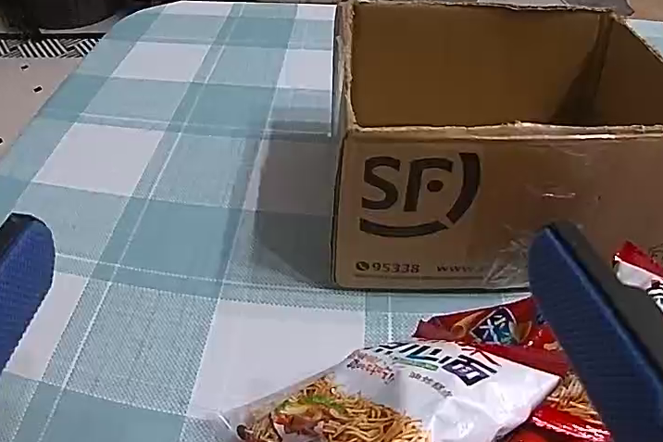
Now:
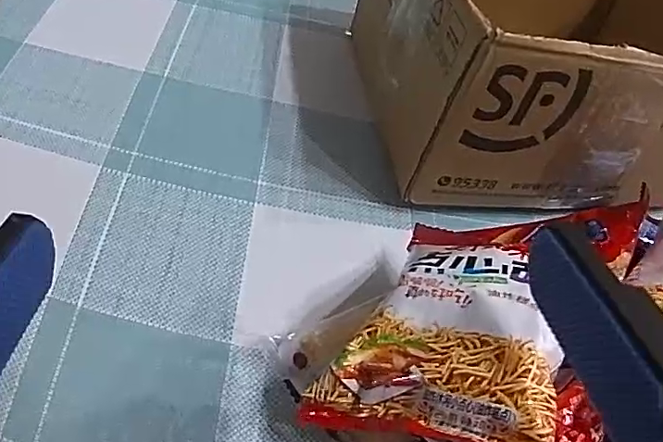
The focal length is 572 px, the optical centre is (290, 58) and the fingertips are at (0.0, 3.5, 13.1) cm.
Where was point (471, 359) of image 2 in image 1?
[366, 426]
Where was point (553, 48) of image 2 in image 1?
[420, 137]
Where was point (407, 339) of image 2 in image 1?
[335, 402]
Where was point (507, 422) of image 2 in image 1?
out of view
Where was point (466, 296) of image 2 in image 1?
[392, 374]
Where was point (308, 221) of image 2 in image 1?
[262, 311]
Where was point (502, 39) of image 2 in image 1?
[360, 134]
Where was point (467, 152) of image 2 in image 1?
[372, 239]
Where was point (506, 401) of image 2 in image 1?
out of view
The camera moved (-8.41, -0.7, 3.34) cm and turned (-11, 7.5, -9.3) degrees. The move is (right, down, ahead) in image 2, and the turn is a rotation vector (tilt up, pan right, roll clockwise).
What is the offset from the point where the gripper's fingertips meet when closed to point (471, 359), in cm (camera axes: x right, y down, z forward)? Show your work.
Same point in image 1: (366, 426)
Lens distortion: too large to triangulate
Estimated depth ≈ 17.7 cm
Right of the camera ≈ 6.5 cm
Down from the camera ≈ 10.8 cm
Offset = (right, down, depth) - fingertips = (6.5, 10.8, 17.7) - (0.0, 3.5, 13.1) = (6.5, 7.3, 4.6) cm
Is that point where the fingertips would close? no
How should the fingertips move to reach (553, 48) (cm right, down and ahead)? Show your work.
Same point in image 1: (420, 137)
Lens distortion: too large to triangulate
Estimated depth ≈ 24.9 cm
Right of the camera ≈ 12.4 cm
Down from the camera ≈ -0.5 cm
Offset = (right, down, depth) - fingertips = (12.4, -0.5, 24.9) - (0.0, 3.5, 13.1) = (12.4, -4.0, 11.8) cm
Is that point where the fingertips would close? no
